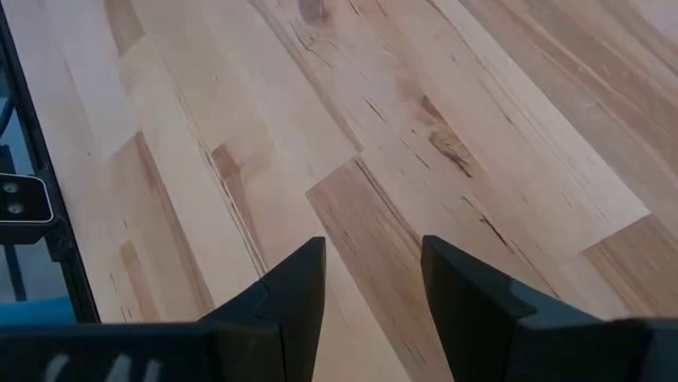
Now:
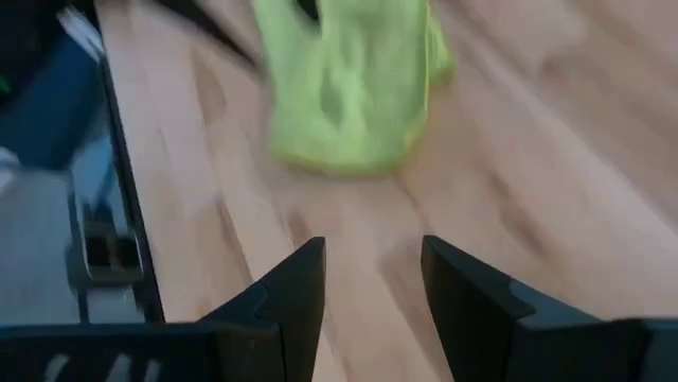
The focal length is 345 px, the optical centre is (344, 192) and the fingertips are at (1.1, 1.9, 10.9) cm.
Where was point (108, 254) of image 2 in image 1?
[7, 199]
